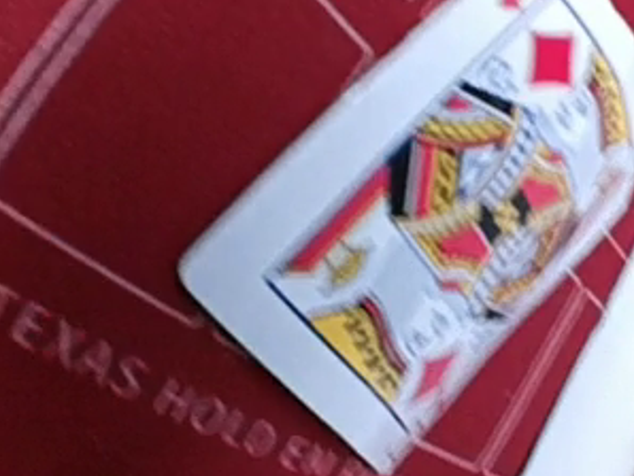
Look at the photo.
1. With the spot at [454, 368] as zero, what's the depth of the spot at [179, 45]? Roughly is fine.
Approximately -3 cm
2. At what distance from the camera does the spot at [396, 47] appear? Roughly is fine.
Approximately 10 cm
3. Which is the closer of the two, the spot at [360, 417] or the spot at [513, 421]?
The spot at [360, 417]
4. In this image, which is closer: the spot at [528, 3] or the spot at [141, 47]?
The spot at [141, 47]
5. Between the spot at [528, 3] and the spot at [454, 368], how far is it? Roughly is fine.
Approximately 6 cm
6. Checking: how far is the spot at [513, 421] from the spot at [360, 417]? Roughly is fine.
Approximately 5 cm
